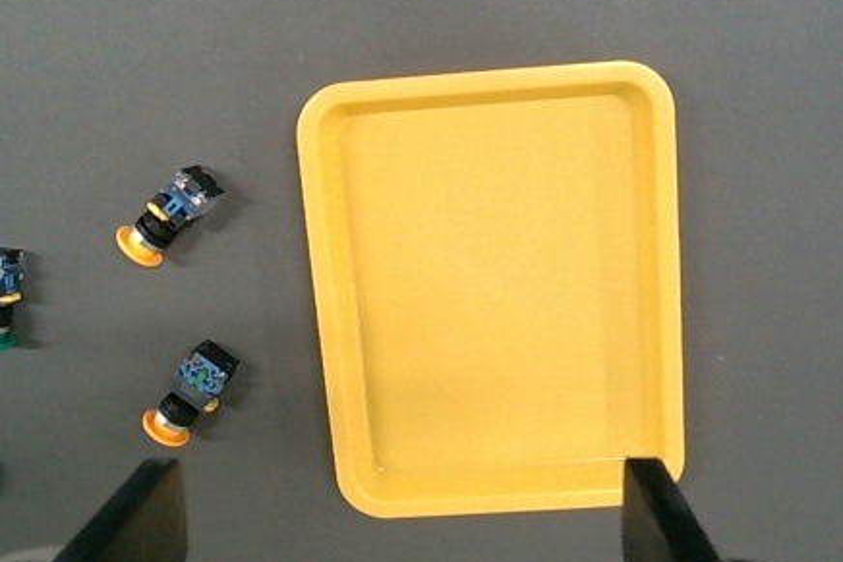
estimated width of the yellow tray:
26.6 cm
